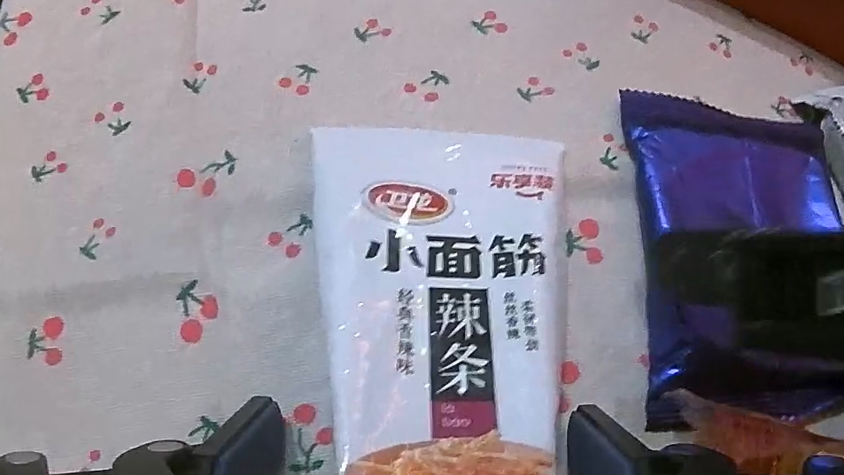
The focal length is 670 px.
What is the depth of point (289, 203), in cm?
18.2
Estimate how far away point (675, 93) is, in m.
0.212
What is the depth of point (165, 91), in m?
0.190
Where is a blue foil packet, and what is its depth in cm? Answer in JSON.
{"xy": [713, 168], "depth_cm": 18.1}
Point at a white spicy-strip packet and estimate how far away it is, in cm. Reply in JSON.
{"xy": [437, 229], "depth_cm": 16.4}
